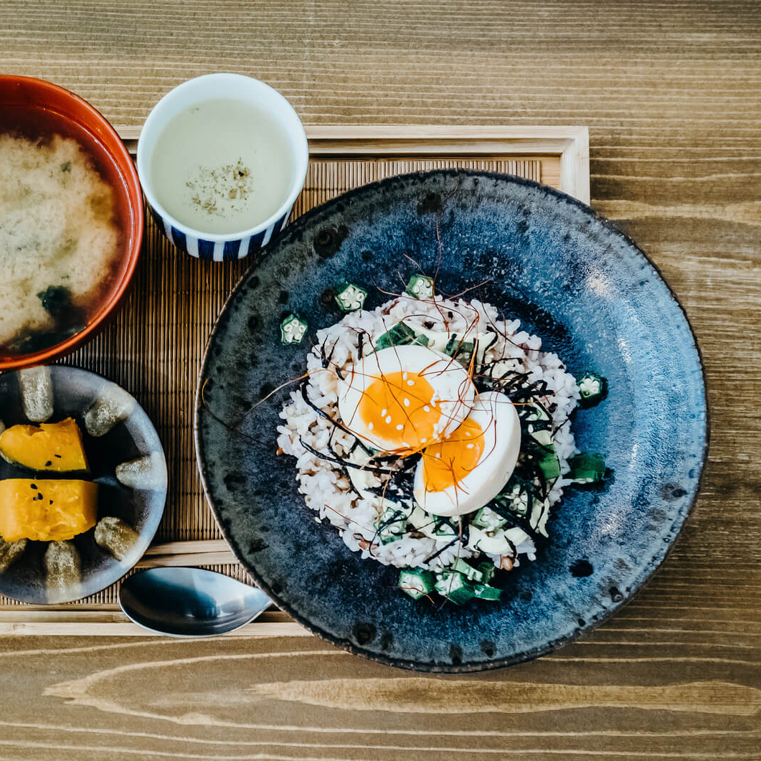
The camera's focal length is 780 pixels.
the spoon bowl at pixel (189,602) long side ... 7.1 centimeters
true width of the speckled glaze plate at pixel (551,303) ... 21.5 centimeters
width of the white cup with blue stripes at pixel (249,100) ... 7.5 centimeters
